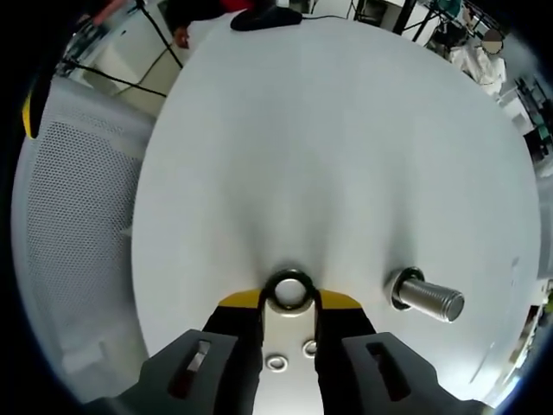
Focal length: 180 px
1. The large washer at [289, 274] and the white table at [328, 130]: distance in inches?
Somewhere around 4.5 in.
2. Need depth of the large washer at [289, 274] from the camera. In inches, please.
Estimated at 4.7 in.
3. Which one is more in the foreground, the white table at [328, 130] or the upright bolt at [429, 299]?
It's the upright bolt.
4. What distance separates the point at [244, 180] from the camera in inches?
Close to 5.2 in.
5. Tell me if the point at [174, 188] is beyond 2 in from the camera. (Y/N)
Y
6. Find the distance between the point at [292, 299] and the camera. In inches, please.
I'd say 4.7 in.
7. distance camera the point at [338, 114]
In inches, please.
About 5.4 in.
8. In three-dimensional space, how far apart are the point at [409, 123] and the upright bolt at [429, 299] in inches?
Close to 6.3 in.
